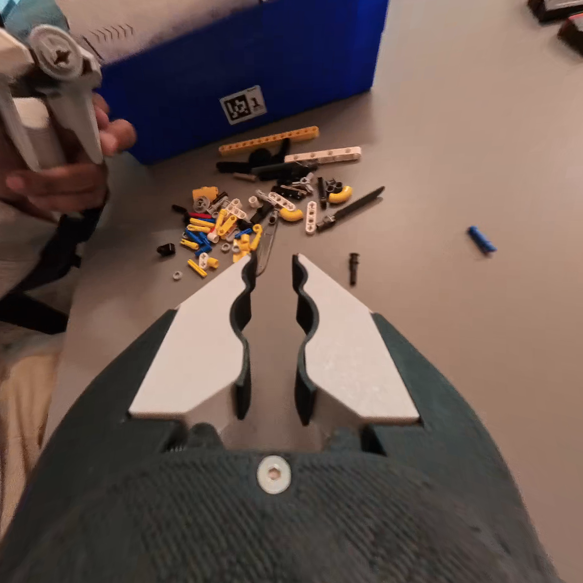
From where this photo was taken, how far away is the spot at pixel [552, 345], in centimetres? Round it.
18 centimetres

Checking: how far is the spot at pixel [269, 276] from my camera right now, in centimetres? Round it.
23 centimetres

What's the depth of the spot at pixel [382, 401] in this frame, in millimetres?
69 millimetres

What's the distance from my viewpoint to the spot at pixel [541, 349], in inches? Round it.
7 inches

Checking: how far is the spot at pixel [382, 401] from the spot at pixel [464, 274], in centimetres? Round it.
17 centimetres

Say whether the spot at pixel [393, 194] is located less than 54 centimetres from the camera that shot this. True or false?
True

